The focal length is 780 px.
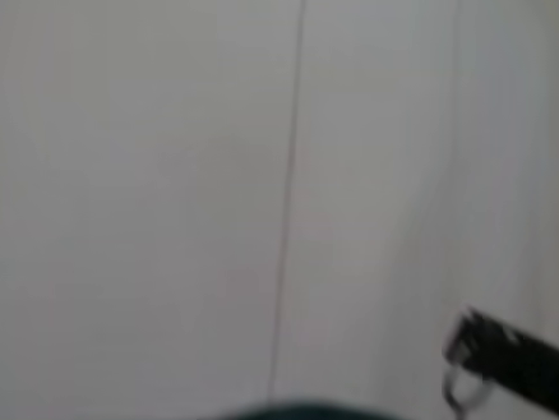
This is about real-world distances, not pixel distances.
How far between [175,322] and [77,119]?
0.184 meters

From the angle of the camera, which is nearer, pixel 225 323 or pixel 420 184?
pixel 225 323

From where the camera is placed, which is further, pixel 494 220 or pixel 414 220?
pixel 494 220

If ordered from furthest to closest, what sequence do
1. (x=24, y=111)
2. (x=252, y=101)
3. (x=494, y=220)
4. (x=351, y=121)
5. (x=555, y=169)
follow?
1. (x=555, y=169)
2. (x=494, y=220)
3. (x=351, y=121)
4. (x=252, y=101)
5. (x=24, y=111)

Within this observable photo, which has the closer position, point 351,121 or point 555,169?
point 351,121

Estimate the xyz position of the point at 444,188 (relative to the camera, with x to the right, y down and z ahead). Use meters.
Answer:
(0.230, -0.030, 1.075)

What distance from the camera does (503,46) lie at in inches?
51.32

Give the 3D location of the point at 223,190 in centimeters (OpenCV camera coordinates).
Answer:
(-5.1, -1.8, 72.1)

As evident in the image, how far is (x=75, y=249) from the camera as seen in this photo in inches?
23.18

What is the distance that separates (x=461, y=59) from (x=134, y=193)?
68.6 cm

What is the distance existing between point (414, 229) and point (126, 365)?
0.490 metres

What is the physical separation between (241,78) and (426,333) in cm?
43.0

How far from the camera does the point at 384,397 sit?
898mm

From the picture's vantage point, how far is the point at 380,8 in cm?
99.2

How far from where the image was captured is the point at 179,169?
2.233ft

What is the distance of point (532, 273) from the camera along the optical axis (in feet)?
4.257

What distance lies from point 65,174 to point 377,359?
0.454 metres

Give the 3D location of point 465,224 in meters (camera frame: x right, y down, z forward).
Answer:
(0.267, 0.020, 1.110)

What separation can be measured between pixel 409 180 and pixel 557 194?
1.827 feet

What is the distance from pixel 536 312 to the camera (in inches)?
50.83

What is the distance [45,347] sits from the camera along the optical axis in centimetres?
55.8

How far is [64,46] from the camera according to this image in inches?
23.76

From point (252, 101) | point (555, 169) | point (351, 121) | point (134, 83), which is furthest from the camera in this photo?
point (555, 169)
